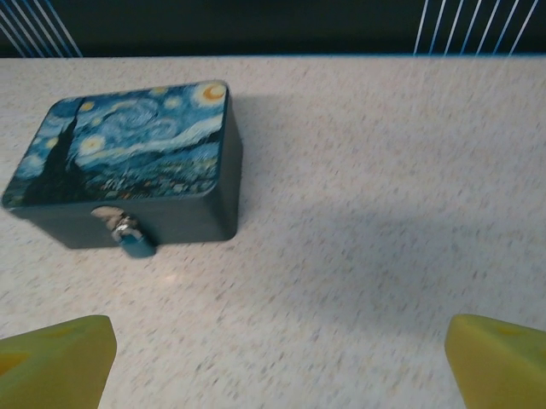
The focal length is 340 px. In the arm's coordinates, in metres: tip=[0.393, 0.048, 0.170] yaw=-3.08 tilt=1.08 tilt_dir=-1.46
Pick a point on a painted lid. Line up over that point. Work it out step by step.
Painted lid: pixel (145, 142)
Spot straight below the gripper: (304, 397)
Gap right in the picture ≈ -0.114 m
Gap up in the picture ≈ 0.174 m
Picture right, in the arm's axes = (cos(yaw), sin(yaw)) = (cos(-3.08), sin(-3.08)) = (-0.998, -0.062)
Picture up, in the arm's axes = (-sin(yaw), cos(yaw)) = (0.062, -0.998)
Move = gap right × picture right + gap up × picture up = -0.114 × (-0.998, -0.062) + 0.174 × (0.062, -0.998) = (0.125, -0.167) m
Target = tip + move = (0.393, 0.048) + (0.125, -0.167) = (0.518, -0.119) m
Distance to move = √(0.125² + (-0.167)²) = 0.209 m
Already lined up (within 0.02 m)? 0.209 ≥ 0.02, so no
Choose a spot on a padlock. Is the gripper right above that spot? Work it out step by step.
Padlock: pixel (128, 234)
Spot straight below the gripper: (304, 397)
Gap right in the picture ≈ -0.134 m
Gap up in the picture ≈ 0.114 m
Picture right, in the arm's axes = (cos(yaw), sin(yaw)) = (cos(-3.08), sin(-3.08)) = (-0.998, -0.062)
Picture up, in the arm's axes = (-sin(yaw), cos(yaw)) = (0.062, -0.998)
Move = gap right × picture right + gap up × picture up = -0.134 × (-0.998, -0.062) + 0.114 × (0.062, -0.998) = (0.141, -0.105) m
Target = tip + move = (0.393, 0.048) + (0.141, -0.105) = (0.534, -0.057) m
Distance to move = √(0.141² + (-0.105)²) = 0.176 m
Lined up (within 0.02 m)? 0.176 ≥ 0.02, so no
